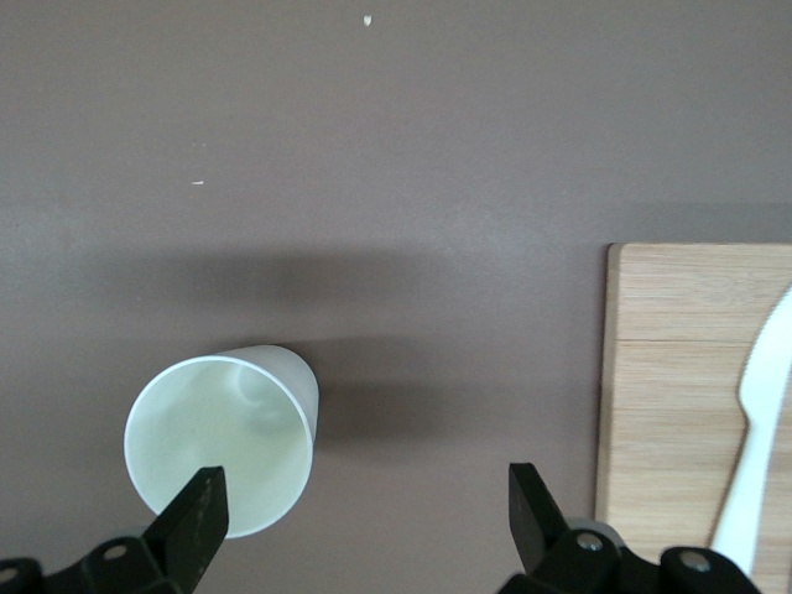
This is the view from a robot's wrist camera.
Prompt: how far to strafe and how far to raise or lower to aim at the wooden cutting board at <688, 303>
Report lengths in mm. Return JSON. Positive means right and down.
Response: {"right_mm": 166, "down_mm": -46}

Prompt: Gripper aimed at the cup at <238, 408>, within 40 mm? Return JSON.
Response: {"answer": false}

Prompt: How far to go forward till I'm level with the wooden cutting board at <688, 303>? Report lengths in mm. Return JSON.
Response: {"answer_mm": 94}

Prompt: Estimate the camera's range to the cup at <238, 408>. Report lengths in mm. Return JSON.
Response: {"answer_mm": 268}

